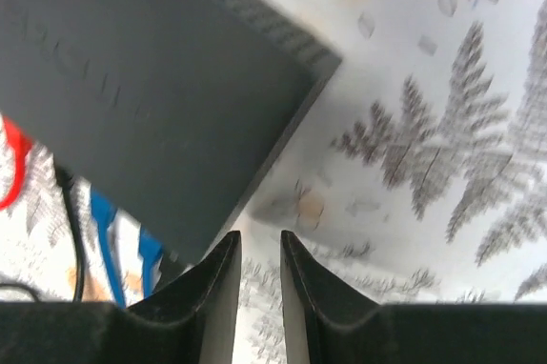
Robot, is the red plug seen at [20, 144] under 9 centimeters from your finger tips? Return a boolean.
false

